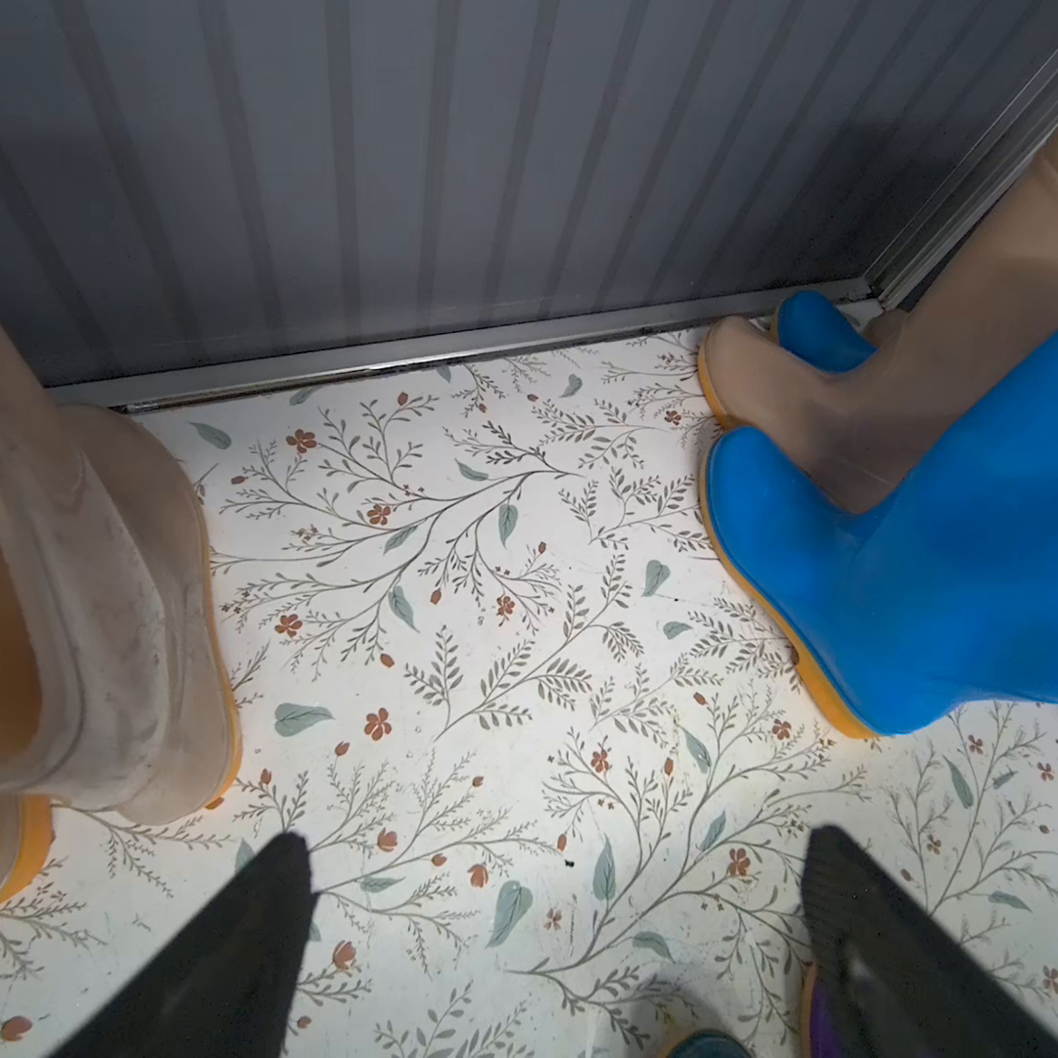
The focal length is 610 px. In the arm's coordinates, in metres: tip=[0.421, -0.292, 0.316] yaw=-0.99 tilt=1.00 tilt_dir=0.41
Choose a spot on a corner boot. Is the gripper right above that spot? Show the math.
Corner boot: at (30, 458)
Where the gripper would land: (422, 867)
Error right in the picture ≈ -0.116 m
Error up in the picture ≈ 0.078 m
Picture right, in the arm's axes = (cos(yaw), sin(yaw)) = (cos(-0.99), sin(-0.99)) = (0.549, -0.836)
Picture up, in the arm's axes = (-sin(yaw), cos(yaw)) = (0.836, 0.549)
Move = error right * picture right + error up * picture up = -0.116 * (0.549, -0.836) + 0.078 * (0.836, 0.549) = (0.002, 0.140) m
Target = tip + move = (0.421, -0.292) + (0.002, 0.140) = (0.423, -0.152) m
Distance to move = sqrt(0.002^2 + 0.140^2) = 0.140 m
Lined up (within 0.02 m)? 0.140 >= 0.02, so no
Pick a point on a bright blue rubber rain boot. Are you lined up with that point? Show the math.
Bright blue rubber rain boot: at (1053, 572)
Where the gripper would land: (422, 867)
Error right in the picture ≈ 0.274 m
Error up in the picture ≈ 0.115 m
Picture right, in the arm's axes = (cos(yaw), sin(yaw)) = (cos(-0.99), sin(-0.99)) = (0.549, -0.836)
Picture up, in the arm's axes = (-sin(yaw), cos(yaw)) = (0.836, 0.549)
Move = error right * picture right + error up * picture up = 0.274 * (0.549, -0.836) + 0.115 * (0.836, 0.549) = (0.247, -0.166) m
Target = tip + move = (0.421, -0.292) + (0.247, -0.166) = (0.668, -0.458) m
Distance to move = sqrt(0.247^2 + (-0.166)^2) = 0.298 m
Lined up (within 0.02 m)? 0.298 >= 0.02, so no
